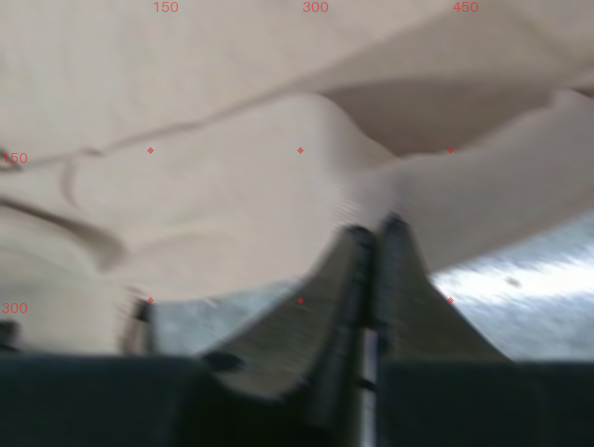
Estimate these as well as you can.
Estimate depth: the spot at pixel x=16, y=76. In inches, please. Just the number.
20.0
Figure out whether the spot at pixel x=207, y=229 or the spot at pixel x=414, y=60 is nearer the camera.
spot at pixel x=414, y=60
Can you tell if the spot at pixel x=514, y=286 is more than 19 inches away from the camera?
no
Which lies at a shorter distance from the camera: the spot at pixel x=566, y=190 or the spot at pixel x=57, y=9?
spot at pixel x=566, y=190
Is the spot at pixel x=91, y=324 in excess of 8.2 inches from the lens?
yes
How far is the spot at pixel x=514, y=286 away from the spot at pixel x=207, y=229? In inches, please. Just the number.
7.5
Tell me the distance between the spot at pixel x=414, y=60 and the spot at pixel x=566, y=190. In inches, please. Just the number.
3.8
